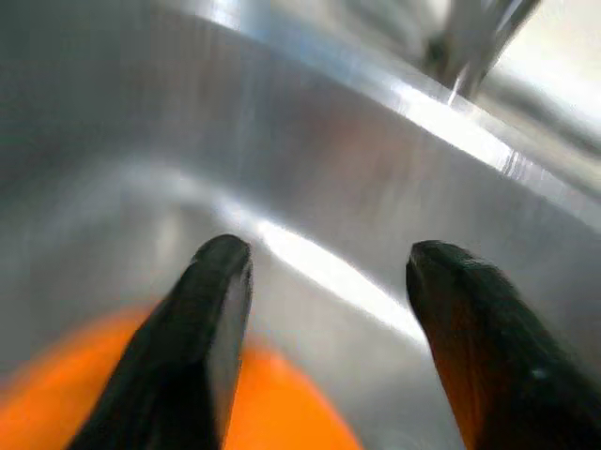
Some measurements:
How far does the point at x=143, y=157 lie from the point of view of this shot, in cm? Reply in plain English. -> Measured from the camera, the point at x=143, y=157 is 31.1 cm away.
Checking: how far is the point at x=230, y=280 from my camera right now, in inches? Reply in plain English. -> From the lens, the point at x=230, y=280 is about 3.0 in away.
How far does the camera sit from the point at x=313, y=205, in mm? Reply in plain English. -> The range from the camera to the point at x=313, y=205 is 324 mm.
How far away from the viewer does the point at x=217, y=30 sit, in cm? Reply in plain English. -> Relative to the camera, the point at x=217, y=30 sits at a depth of 25.4 cm.
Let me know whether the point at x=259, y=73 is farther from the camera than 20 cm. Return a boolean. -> true
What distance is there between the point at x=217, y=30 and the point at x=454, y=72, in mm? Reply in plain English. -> A string stretched from the point at x=217, y=30 to the point at x=454, y=72 would measure 164 mm.
